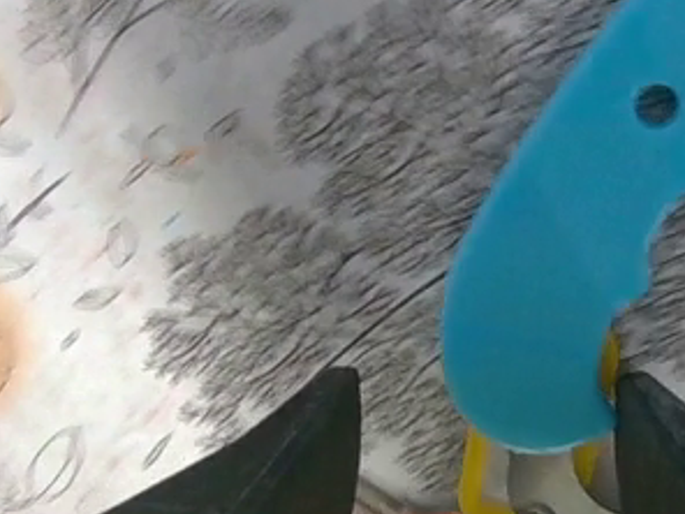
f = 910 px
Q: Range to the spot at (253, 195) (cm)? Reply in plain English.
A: The z-distance from the camera to the spot at (253, 195) is 14.9 cm.
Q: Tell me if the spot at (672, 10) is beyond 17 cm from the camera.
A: No.
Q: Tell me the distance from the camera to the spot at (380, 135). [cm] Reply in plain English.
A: In this image, the depth of the spot at (380, 135) is roughly 13.9 cm.
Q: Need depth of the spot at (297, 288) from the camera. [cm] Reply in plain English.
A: From the viewpoint of this photo, the spot at (297, 288) is 15.3 cm away.
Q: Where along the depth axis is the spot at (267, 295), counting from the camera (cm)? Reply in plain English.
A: The camera sees the spot at (267, 295) at a depth of 15.5 cm.
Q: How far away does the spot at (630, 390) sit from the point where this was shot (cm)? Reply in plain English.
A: From the look of it, the spot at (630, 390) is 12.9 cm from the camera.
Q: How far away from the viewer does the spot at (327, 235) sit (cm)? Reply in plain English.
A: The z-distance from the camera to the spot at (327, 235) is 14.8 cm.
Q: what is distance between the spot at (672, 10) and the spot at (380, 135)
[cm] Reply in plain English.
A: The straight-line distance between the spot at (672, 10) and the spot at (380, 135) is 4.7 cm.
